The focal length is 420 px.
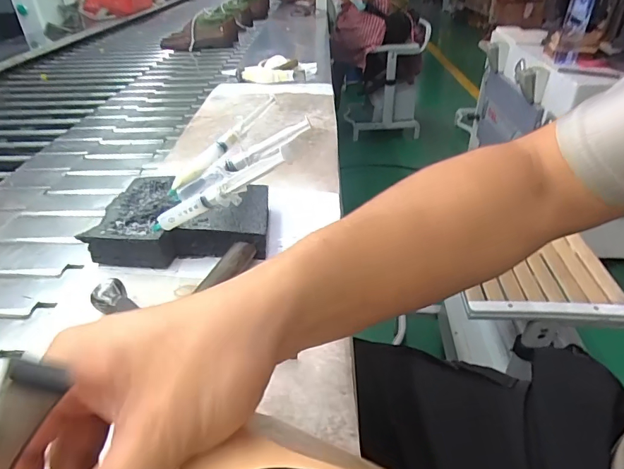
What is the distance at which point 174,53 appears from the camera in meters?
1.48

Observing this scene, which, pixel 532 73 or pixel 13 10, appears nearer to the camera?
pixel 532 73

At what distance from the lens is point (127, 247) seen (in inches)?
15.33

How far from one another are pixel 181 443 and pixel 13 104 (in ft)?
3.94

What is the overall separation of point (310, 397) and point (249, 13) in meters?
2.15

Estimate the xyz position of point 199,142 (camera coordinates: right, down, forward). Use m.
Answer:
(-0.175, -0.143, 0.654)

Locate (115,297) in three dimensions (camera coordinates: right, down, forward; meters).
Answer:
(-0.159, 0.050, 0.339)

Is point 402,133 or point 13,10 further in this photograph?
point 402,133

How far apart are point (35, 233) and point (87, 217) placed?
66 millimetres

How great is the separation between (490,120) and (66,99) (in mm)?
1489

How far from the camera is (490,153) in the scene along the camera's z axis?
301mm

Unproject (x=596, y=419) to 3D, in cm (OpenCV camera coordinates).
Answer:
(25.8, 16.8, 38.1)

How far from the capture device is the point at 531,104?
54.10 inches

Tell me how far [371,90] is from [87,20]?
1.55 metres

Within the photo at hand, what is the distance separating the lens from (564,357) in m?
0.42

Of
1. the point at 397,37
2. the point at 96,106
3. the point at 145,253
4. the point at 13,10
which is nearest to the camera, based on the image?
the point at 145,253

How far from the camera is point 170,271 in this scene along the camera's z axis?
39.8 cm

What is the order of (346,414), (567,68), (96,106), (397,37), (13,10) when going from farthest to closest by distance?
(397,37)
(13,10)
(567,68)
(96,106)
(346,414)

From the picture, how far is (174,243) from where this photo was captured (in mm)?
404

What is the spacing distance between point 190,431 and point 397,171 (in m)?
2.16

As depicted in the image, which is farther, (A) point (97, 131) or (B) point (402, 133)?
(B) point (402, 133)

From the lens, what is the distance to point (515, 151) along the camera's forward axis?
302 mm

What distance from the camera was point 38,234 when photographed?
0.56 metres
